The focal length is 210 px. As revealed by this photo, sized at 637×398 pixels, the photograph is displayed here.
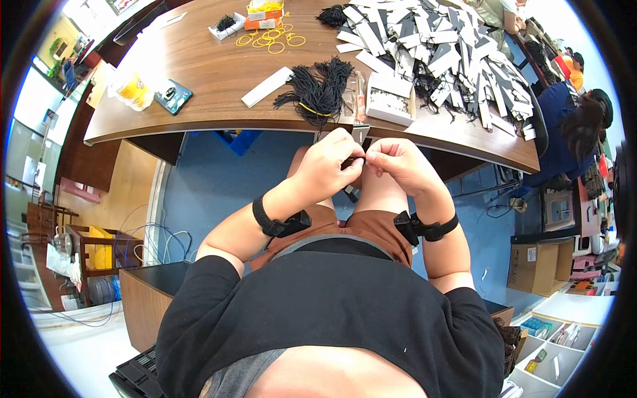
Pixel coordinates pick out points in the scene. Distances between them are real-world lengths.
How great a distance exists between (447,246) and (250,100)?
0.48 m

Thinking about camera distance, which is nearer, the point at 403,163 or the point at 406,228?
the point at 403,163

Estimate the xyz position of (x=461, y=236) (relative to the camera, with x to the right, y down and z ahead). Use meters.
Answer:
(0.252, 0.077, 0.291)

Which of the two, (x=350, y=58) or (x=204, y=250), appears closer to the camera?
(x=204, y=250)

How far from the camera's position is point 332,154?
0.854 ft

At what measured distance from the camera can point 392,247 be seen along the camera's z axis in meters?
0.47

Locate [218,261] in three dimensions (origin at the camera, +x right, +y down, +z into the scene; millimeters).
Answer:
(-150, 103, 271)

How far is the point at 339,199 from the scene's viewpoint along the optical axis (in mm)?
1110

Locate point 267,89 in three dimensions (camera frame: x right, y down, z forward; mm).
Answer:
(-107, -221, 390)

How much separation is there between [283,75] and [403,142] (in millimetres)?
297

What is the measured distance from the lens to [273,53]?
1.379 ft

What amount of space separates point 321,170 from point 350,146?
0.05 metres

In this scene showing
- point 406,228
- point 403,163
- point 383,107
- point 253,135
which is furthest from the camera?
point 253,135

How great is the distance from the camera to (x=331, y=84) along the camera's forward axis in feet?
1.23

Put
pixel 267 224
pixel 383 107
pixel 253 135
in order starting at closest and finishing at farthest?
pixel 267 224 → pixel 383 107 → pixel 253 135

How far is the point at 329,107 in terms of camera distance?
369mm

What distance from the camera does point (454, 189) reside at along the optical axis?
42.93 inches

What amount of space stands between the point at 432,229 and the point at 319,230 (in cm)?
29.4

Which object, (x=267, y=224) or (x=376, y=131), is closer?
(x=267, y=224)

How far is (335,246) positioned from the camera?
0.43m

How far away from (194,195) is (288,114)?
1.02 metres

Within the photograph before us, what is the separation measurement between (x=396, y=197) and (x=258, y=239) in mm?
379

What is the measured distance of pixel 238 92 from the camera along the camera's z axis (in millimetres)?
399
